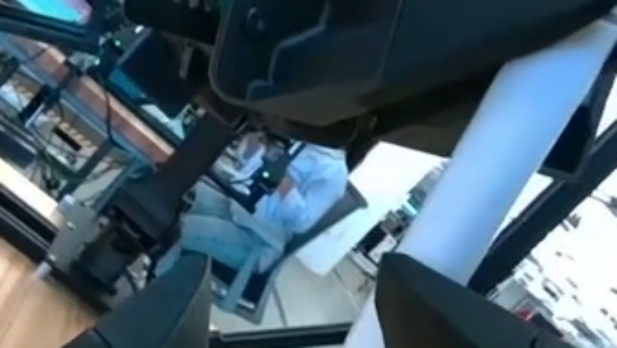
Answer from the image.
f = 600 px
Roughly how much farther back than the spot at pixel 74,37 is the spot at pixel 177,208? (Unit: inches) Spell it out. twenty-one inches
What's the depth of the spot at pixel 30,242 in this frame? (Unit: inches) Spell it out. twenty-six inches
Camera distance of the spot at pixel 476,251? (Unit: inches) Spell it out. four inches
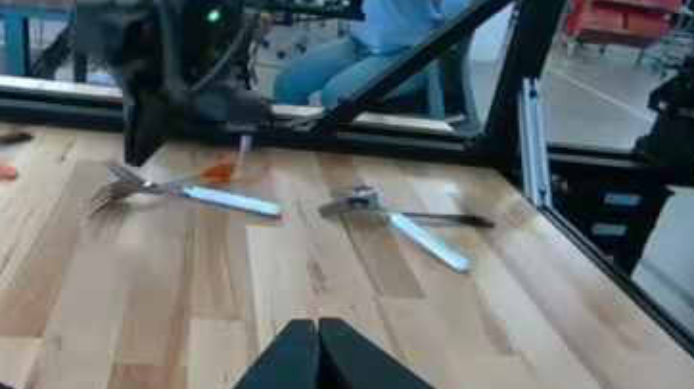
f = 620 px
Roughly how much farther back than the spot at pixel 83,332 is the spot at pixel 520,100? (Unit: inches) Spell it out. fifteen inches
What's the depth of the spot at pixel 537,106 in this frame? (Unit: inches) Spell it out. thirty inches
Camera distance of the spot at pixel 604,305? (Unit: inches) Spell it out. twenty-one inches
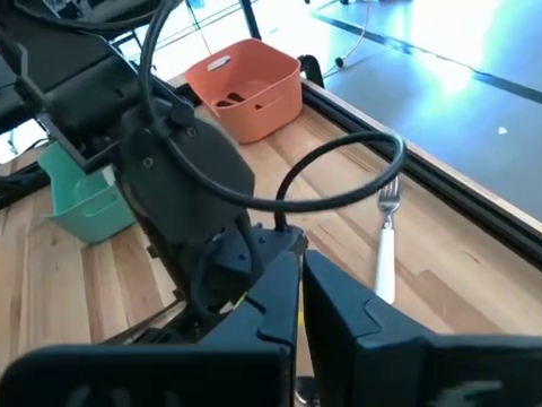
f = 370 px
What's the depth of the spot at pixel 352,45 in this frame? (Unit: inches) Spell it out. ninety-nine inches
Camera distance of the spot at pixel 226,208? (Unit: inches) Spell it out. eight inches
